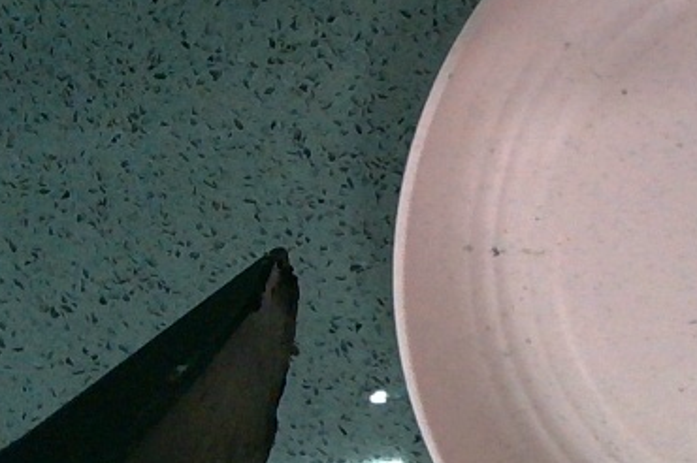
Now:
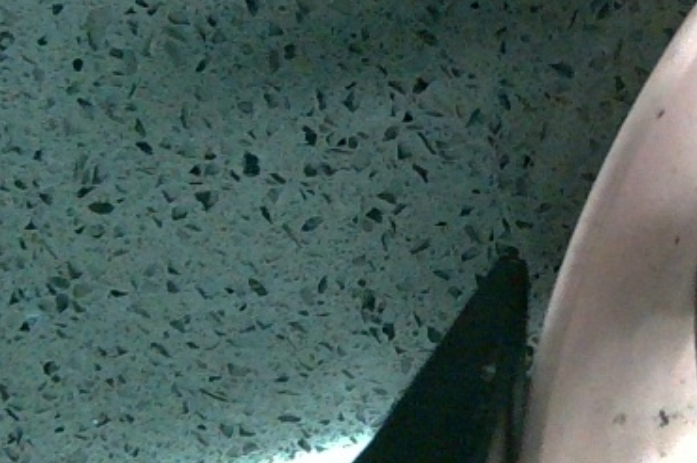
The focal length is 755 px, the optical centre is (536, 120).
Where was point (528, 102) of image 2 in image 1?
[385, 29]
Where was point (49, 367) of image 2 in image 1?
[124, 162]
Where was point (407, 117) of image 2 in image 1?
[322, 34]
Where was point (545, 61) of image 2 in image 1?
[394, 7]
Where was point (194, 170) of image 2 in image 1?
[210, 57]
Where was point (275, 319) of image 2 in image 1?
[246, 140]
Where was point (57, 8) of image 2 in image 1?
out of view
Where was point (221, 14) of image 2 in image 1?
out of view
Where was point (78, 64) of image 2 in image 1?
out of view
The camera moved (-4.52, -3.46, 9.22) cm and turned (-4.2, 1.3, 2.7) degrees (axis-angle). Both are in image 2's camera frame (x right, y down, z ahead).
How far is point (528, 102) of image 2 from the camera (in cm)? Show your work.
In image 1: (385, 29)
Lens distortion: small
Without the rotation = (385, 29) rotated by (4.2, -1.3, -2.7) degrees = (360, -21)
Disparity in x = 360 - 528 = -168 px
Pixels from centre = 360 - 536 = -176 px
Depth = (focal length · move right - pixels from centre · move ahead) / disparity = (755 · (-4.52) - (-176) · 9.22) / (-168) = (-3412.6 - (-1622.72)) / (-168) = -1789.88 / (-168) = 10.7 cm
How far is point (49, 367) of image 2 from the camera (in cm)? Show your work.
In image 1: (124, 162)
Lens distortion: small
Without the rotation = (124, 162) rotated by (4.2, -1.3, -2.7) degrees = (104, 127)
Disparity in y = 127 - 367 = -240 px
Pixels from centre = 127 - 120 = 7 px
Depth = (focal length · move down - pixels from centre · move ahead) / disparity = (755 · (-3.46) - 7 · 9.22) / (-240) = (-2612.3 - 64.54) / (-240) = -2676.84 / (-240) = 11.2 cm
